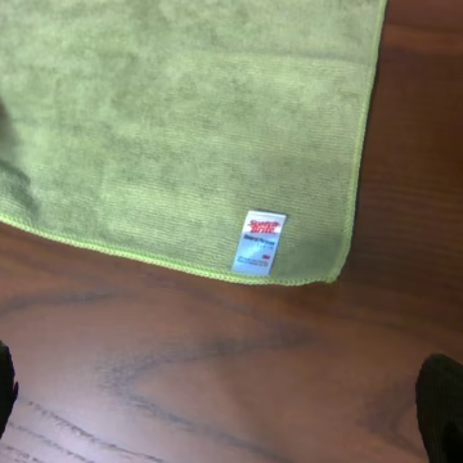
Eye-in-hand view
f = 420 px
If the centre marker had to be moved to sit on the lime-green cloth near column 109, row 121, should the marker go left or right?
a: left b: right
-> a: left
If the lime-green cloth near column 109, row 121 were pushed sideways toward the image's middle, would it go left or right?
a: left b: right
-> b: right
